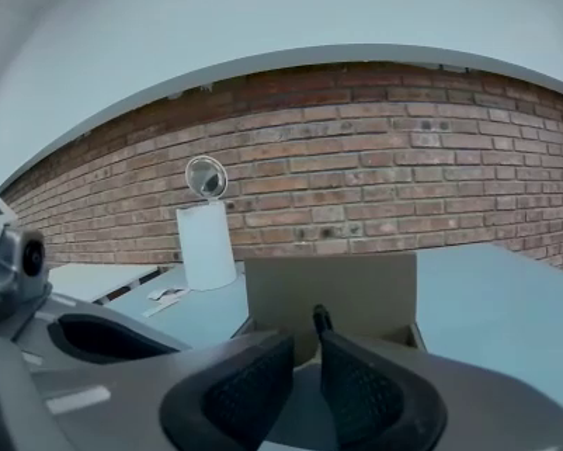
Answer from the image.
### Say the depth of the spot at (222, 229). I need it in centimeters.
about 54.0 cm

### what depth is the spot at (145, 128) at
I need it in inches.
about 29.9 in

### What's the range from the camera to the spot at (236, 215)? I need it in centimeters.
about 73.7 cm

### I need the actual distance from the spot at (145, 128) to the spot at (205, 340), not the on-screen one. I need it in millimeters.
about 848 mm

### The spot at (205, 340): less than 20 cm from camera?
no

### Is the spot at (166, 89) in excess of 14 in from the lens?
yes

